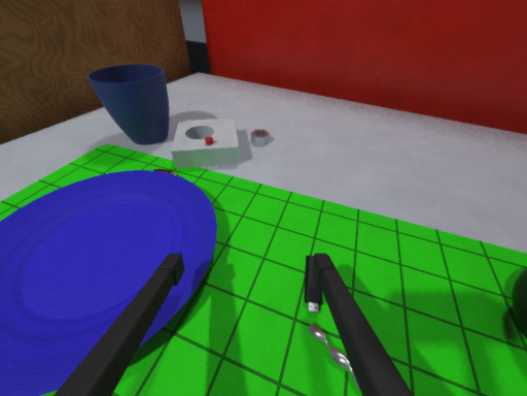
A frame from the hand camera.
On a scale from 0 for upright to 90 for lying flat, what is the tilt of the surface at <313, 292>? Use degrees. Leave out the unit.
89
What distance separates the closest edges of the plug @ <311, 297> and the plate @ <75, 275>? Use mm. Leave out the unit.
78
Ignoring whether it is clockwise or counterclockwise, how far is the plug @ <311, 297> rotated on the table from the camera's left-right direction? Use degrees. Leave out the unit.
80
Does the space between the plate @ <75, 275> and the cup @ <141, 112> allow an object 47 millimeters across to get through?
yes
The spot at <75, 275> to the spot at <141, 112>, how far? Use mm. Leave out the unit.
206
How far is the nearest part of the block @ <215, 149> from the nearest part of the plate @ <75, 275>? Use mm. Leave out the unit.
29
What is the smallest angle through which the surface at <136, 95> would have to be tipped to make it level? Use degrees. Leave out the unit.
87
